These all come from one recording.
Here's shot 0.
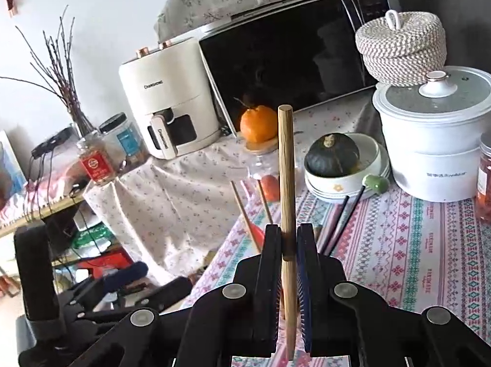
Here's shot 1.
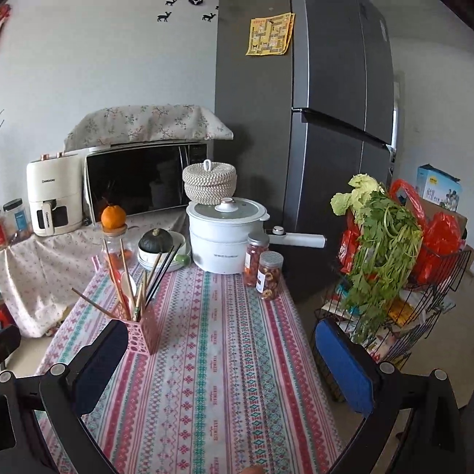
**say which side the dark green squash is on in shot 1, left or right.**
left

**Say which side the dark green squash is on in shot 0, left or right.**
right

